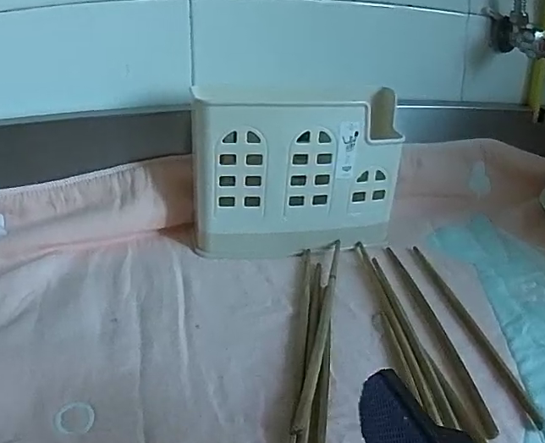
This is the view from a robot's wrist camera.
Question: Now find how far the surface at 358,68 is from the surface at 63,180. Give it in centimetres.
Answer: 32.9

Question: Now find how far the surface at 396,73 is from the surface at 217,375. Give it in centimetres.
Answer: 39.4

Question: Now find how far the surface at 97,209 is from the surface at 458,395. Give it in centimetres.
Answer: 34.5

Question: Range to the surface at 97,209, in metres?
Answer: 0.462

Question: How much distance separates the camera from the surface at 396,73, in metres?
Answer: 0.563

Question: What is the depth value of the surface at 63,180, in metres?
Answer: 0.465

